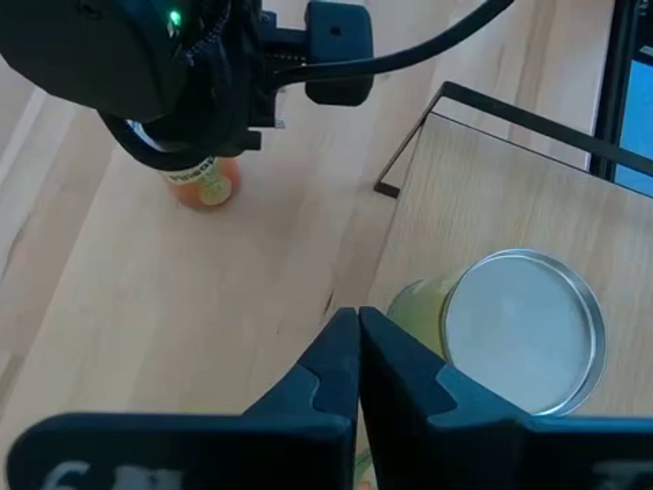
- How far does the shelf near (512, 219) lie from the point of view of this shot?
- Approximately 11.6 inches.
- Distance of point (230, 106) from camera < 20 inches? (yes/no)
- Yes.
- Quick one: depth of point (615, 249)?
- Approximately 11.9 inches.
